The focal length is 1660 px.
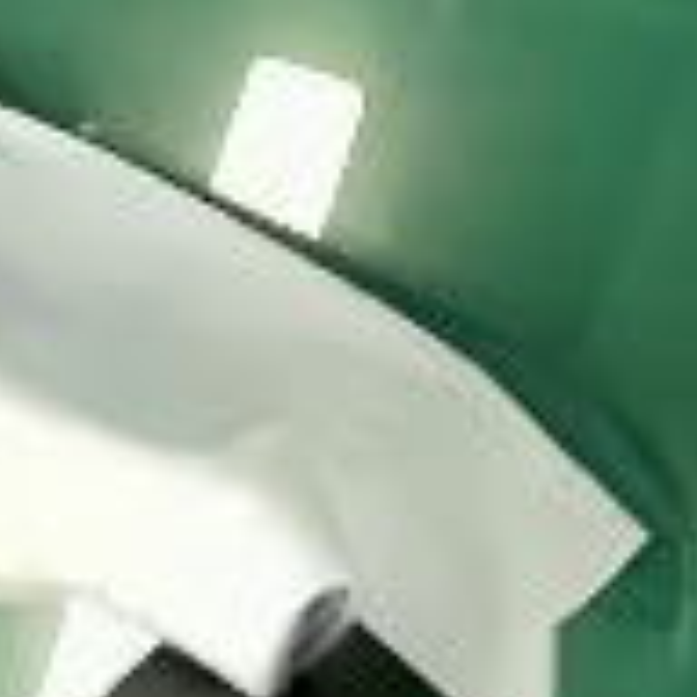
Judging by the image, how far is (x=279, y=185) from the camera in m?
0.395

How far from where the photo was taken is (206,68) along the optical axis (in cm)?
40.2

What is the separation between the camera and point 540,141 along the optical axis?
1.255ft

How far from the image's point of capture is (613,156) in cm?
37.9

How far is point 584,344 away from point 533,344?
0.011 m

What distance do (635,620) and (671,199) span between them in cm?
9.3

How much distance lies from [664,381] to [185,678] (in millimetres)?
248

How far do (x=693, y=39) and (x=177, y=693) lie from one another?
27.3 cm

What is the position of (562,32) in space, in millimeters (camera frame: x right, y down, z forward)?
(48, -71, 383)

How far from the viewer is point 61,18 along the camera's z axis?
0.411 metres

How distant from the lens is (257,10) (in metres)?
0.400

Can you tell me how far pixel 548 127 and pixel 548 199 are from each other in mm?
16

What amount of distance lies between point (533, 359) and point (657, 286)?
0.031 meters

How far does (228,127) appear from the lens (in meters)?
0.399

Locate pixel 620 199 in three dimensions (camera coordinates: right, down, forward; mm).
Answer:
(60, -33, 377)

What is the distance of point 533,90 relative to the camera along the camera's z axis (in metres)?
0.384

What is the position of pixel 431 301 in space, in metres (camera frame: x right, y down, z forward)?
(0.019, -0.011, 0.385)

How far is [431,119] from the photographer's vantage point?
388 mm
